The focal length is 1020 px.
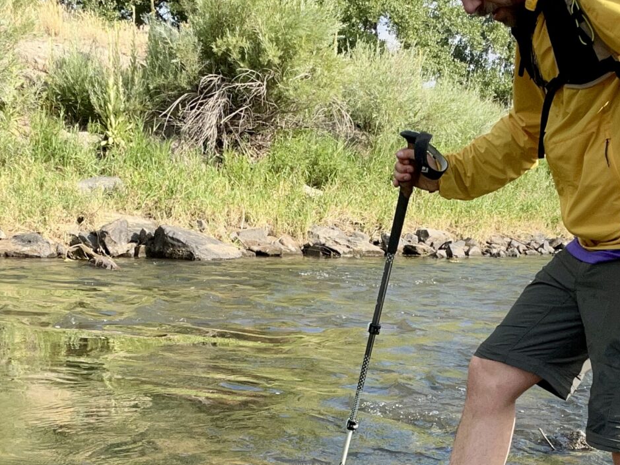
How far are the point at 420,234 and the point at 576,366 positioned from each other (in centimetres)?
1585

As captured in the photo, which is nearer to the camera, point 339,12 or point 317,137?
point 317,137

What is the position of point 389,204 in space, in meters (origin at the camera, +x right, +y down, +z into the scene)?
(1.61, -0.54, 20.41)

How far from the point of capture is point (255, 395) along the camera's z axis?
22.4 feet

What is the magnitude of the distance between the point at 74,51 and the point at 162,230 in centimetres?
738

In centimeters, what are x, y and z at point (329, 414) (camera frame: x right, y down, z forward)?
(13, 115, 634)

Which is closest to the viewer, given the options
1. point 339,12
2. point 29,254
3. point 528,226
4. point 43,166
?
point 29,254

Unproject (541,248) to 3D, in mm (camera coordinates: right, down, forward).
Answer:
(4693, 324, 20509)

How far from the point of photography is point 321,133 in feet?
71.1

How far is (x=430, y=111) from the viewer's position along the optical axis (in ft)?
77.0

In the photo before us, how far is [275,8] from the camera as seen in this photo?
2014 cm

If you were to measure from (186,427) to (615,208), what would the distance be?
139 inches

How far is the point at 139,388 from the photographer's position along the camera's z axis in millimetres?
6945

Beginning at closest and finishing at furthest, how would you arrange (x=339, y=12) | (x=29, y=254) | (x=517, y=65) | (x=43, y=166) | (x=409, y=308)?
1. (x=517, y=65)
2. (x=409, y=308)
3. (x=29, y=254)
4. (x=43, y=166)
5. (x=339, y=12)

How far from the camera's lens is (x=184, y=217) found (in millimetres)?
17801

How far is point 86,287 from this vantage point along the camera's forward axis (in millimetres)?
12266

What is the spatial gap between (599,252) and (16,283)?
1026 cm

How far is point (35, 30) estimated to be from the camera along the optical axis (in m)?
21.7

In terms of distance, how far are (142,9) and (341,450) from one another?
35390mm

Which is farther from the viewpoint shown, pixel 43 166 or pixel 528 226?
pixel 528 226

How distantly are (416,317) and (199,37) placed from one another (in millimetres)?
11346

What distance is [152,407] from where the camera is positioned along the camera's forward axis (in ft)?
21.0

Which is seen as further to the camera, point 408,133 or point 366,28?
point 366,28
